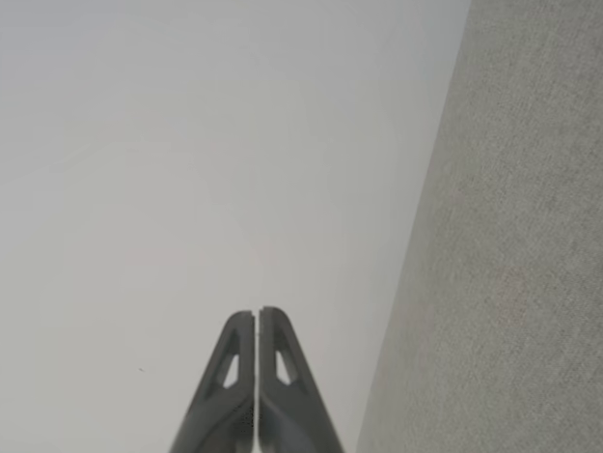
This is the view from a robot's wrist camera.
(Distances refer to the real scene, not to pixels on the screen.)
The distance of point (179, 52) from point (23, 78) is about 169 millimeters.
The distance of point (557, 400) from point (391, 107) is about 424 millimeters.
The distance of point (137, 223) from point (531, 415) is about 478 millimeters.
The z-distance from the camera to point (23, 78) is 487 millimeters.
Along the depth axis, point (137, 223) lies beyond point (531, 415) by 349 millimeters.
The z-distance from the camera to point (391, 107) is 586 millimeters.
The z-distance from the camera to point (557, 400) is 220 millimeters.
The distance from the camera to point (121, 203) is 576 millimeters.
